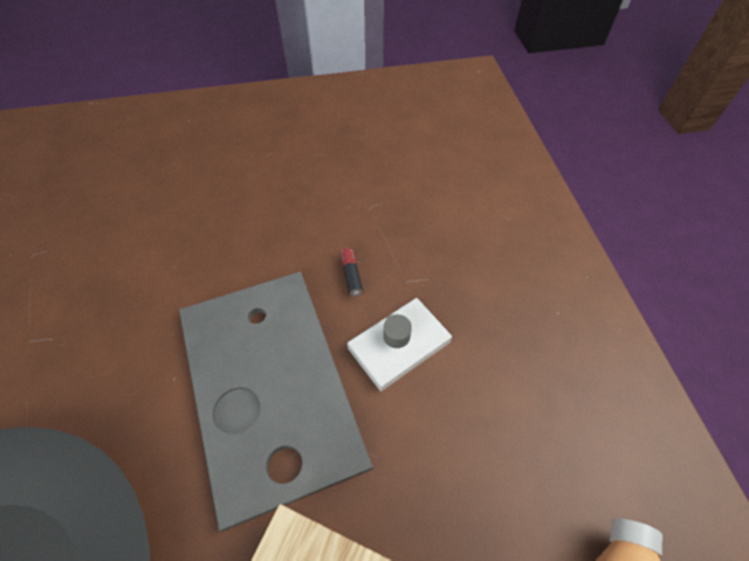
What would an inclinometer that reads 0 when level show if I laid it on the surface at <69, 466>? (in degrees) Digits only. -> 19
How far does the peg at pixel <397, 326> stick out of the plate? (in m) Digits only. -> 0.02
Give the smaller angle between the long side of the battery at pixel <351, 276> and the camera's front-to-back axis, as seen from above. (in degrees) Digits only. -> 12
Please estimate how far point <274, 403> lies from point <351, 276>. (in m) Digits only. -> 0.14
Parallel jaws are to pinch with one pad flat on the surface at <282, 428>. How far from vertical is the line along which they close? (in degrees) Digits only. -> 0
